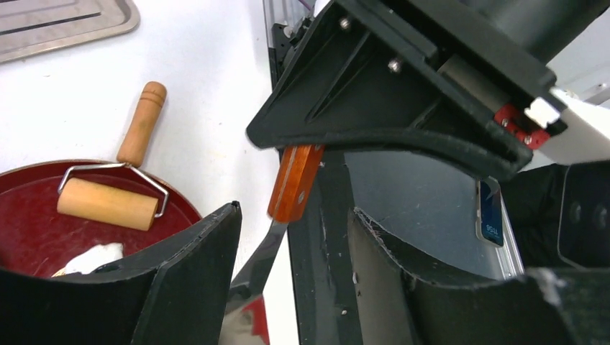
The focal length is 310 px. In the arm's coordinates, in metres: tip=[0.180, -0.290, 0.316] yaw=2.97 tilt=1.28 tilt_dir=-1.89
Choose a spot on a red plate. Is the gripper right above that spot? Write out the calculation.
Red plate: at (45, 236)
Going straight down, the gripper lands at: (281, 217)
Offset right in the image ≈ -0.164 m
Offset up in the image ≈ 0.017 m (as if seen from straight overhead; perspective puts the point's pixel below the landing spot)
Image right, in the arm's axes = (cos(yaw), sin(yaw)) = (cos(2.97), sin(2.97)) = (-0.985, 0.171)
Image up, in the arm's axes = (-sin(yaw), cos(yaw)) = (-0.171, -0.985)
Move = offset right · image right + offset up · image up = -0.164 · (-0.985, 0.171) + 0.017 · (-0.171, -0.985) = (0.159, -0.045) m
Target = tip + move = (0.180, -0.290) + (0.159, -0.045) = (0.339, -0.335) m
Distance to move = √(0.159² + (-0.045)²) = 0.165 m
Lined up (within 0.02 m)? 0.165 ≥ 0.02, so no
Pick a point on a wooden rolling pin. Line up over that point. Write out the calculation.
Wooden rolling pin: at (94, 201)
Going straight down, the gripper lands at: (281, 217)
Offset right in the image ≈ -0.121 m
Offset up in the image ≈ 0.054 m
Image right, in the arm's axes = (cos(yaw), sin(yaw)) = (cos(2.97), sin(2.97)) = (-0.985, 0.171)
Image up, in the arm's axes = (-sin(yaw), cos(yaw)) = (-0.171, -0.985)
Move = offset right · image right + offset up · image up = -0.121 · (-0.985, 0.171) + 0.054 · (-0.171, -0.985) = (0.110, -0.074) m
Target = tip + move = (0.180, -0.290) + (0.110, -0.074) = (0.290, -0.364) m
Distance to move = √(0.110² + (-0.074)²) = 0.133 m
Lined up to begin with (within 0.02 m)? 0.133 ≥ 0.02, so no
